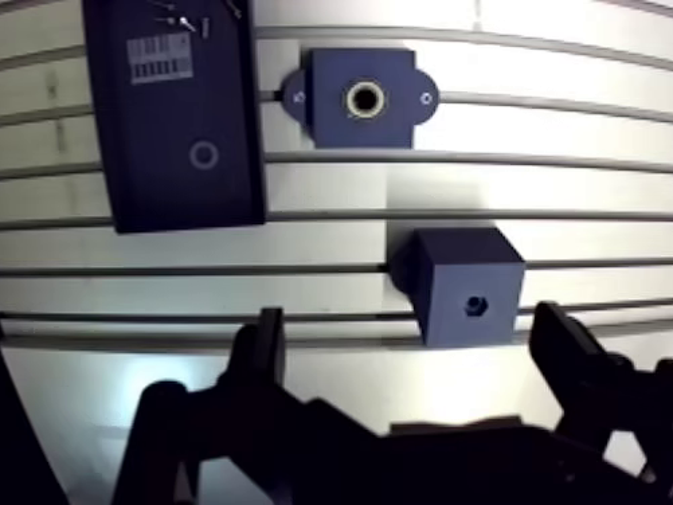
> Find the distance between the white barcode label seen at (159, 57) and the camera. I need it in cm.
It's about 35.7 cm away.
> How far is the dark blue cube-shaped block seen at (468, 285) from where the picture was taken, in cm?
Its depth is about 38.2 cm.
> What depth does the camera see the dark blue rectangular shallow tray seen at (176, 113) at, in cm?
Its depth is about 37.7 cm.
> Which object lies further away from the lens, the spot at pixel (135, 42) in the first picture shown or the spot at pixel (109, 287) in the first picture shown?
the spot at pixel (109, 287) in the first picture shown
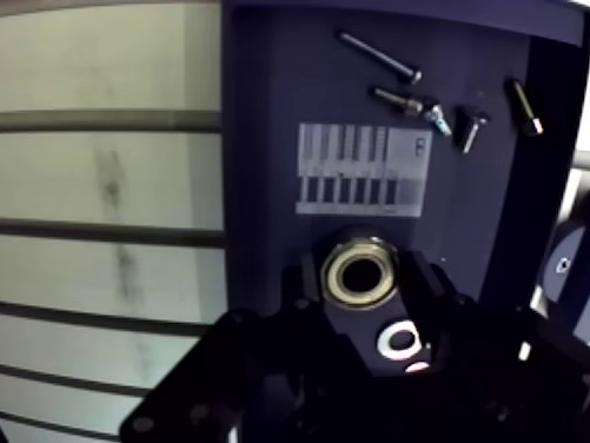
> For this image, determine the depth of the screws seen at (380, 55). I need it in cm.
14.5 cm or so.
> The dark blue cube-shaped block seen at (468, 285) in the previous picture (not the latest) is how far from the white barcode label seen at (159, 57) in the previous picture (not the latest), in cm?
Somewhere around 29.3 cm.
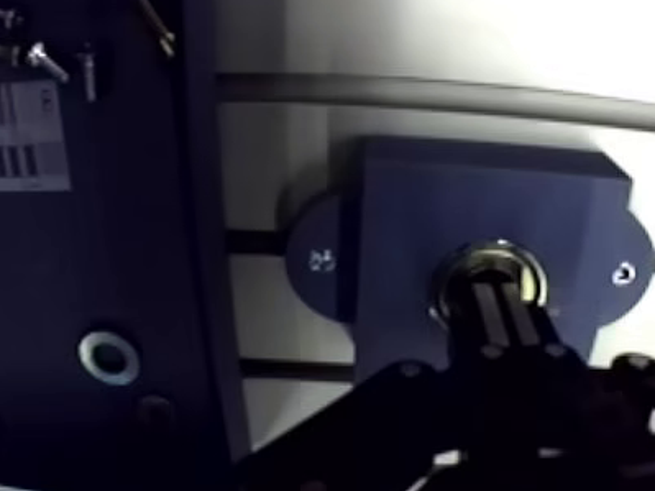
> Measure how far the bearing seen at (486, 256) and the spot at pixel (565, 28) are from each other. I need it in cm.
My estimate is 7.0 cm.
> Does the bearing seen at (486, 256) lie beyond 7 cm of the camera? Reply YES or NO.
YES
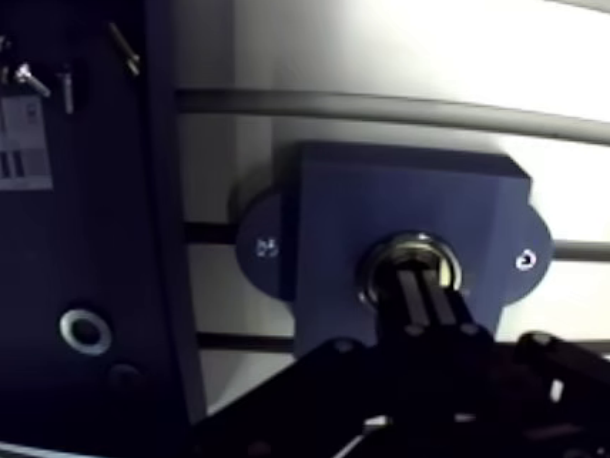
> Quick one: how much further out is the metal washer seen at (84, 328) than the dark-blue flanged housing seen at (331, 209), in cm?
4.3 cm farther.
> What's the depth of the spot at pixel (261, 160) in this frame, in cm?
19.0 cm.
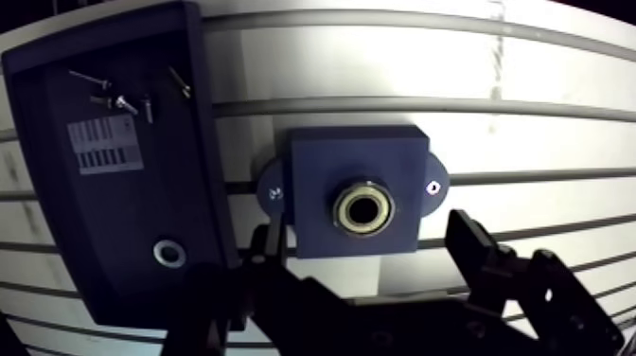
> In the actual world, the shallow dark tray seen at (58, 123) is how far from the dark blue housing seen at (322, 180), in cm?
17.3 cm
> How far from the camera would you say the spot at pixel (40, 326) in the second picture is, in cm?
20.7 cm.
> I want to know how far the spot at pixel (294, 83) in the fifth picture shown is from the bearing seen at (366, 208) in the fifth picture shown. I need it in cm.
I'd say 7.9 cm.
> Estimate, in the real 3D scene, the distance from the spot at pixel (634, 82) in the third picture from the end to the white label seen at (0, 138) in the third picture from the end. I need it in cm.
Straight line: 19.8 cm.
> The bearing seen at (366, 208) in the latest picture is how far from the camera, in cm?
Approximately 19.6 cm.
